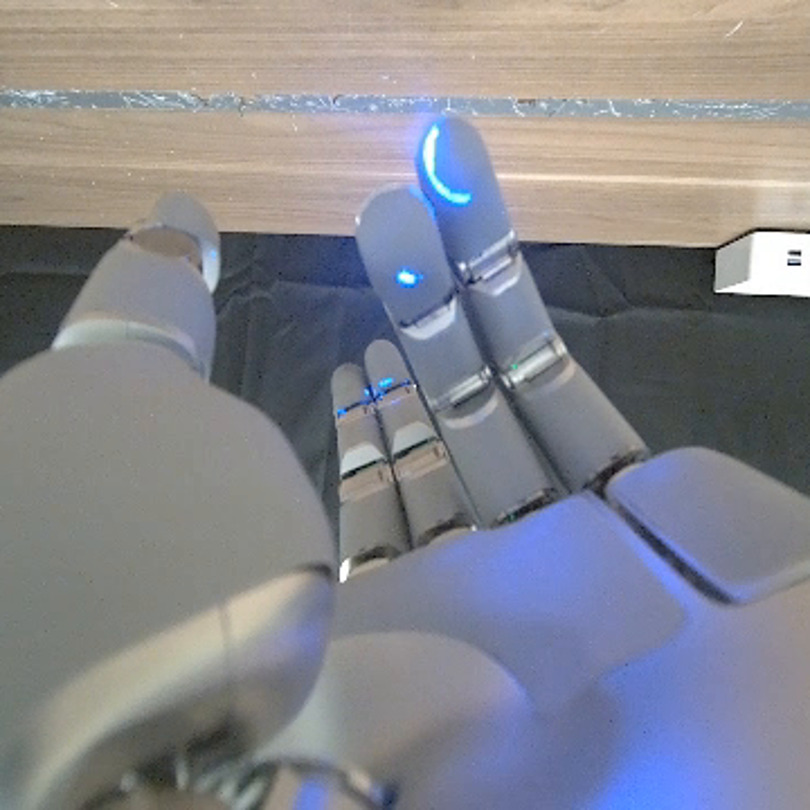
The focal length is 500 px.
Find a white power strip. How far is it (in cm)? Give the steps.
Location: (777, 262)
Endpoints: (805, 296), (808, 236)
Span in pixels = sqrt((808 - 805)^2 + (296 - 236)^2) = 60 px
Real span ≈ 5.7 cm
Distance from the camera = focal length * real span / span in pixels = 500 * 5.7 / 60 = 47.5 cm
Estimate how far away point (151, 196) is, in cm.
45.6
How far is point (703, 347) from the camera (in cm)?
54.0
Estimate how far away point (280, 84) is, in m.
0.28
